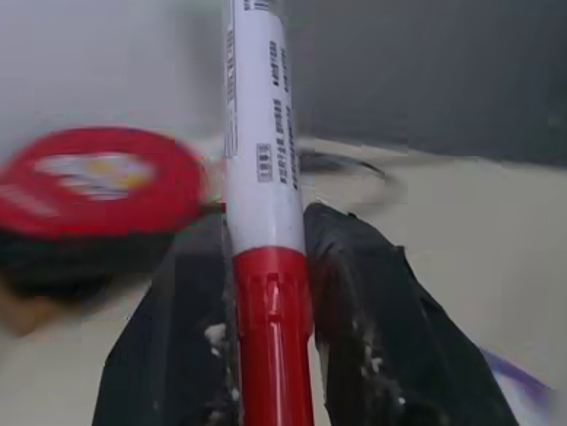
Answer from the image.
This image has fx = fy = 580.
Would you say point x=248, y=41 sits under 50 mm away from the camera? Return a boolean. False
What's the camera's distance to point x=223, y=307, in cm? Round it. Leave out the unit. 7
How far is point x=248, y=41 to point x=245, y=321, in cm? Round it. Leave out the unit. 6
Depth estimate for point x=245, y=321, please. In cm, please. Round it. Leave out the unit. 9
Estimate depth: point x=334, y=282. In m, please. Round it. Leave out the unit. 0.08
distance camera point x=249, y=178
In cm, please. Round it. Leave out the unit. 10
